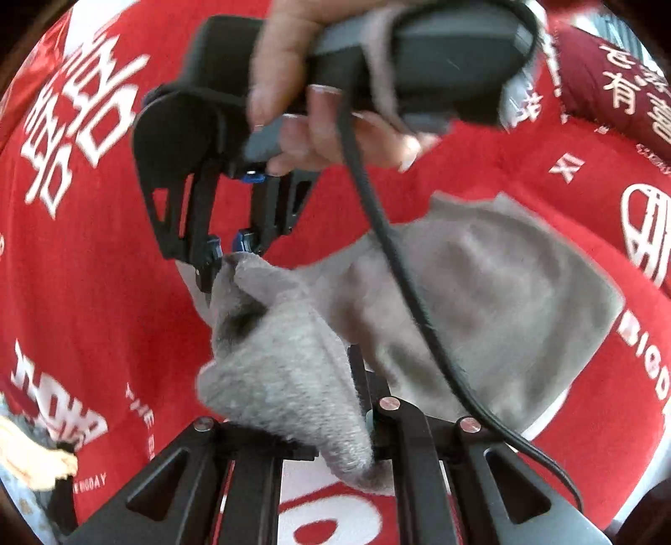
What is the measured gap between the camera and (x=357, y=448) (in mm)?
64

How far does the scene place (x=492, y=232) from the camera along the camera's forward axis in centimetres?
25.1

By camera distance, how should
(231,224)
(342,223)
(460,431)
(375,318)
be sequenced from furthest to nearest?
(342,223), (231,224), (375,318), (460,431)

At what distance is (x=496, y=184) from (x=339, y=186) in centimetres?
26.6

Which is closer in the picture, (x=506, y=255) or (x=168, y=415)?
(x=506, y=255)

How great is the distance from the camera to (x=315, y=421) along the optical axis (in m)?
0.064

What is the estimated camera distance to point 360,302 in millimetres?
251

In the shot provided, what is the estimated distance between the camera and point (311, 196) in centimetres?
30.1

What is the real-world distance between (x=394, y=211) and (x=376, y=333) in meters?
0.215

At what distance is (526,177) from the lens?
0.344 m

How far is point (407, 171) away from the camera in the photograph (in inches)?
13.28

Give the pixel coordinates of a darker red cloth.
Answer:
(621, 84)

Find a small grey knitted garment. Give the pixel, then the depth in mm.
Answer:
(482, 294), 210 mm

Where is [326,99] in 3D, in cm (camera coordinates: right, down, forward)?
(-0.4, -6.2, 7.0)

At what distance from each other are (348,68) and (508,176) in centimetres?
43.0

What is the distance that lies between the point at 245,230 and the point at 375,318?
0.424 ft

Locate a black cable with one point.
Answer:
(399, 273)

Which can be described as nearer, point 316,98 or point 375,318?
point 316,98

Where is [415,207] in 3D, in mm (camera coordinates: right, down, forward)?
(117, -118, 369)

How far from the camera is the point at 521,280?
20.2 centimetres
